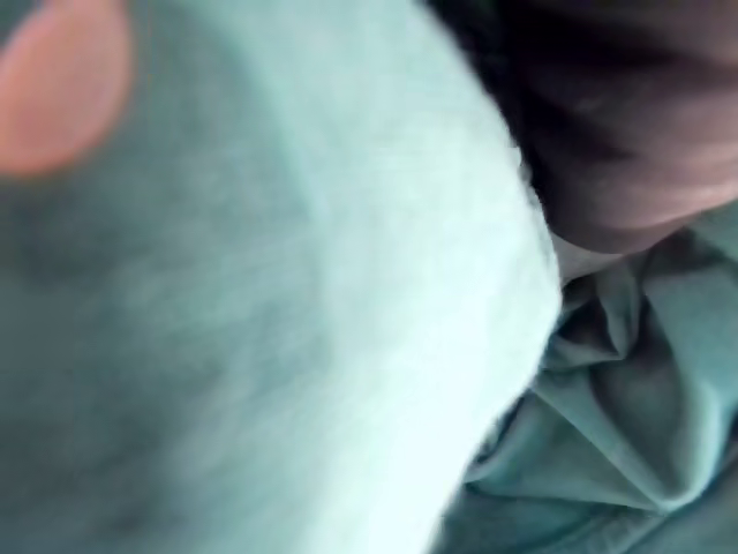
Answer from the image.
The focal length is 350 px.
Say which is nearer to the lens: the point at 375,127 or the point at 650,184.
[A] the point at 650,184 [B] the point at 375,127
B
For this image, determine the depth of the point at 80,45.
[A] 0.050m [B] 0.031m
B
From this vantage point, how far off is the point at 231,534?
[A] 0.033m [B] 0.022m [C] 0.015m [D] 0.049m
A
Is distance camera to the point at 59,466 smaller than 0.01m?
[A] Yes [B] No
B
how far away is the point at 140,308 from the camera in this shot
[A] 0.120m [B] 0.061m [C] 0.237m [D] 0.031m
D
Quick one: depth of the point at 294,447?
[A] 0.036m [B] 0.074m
A
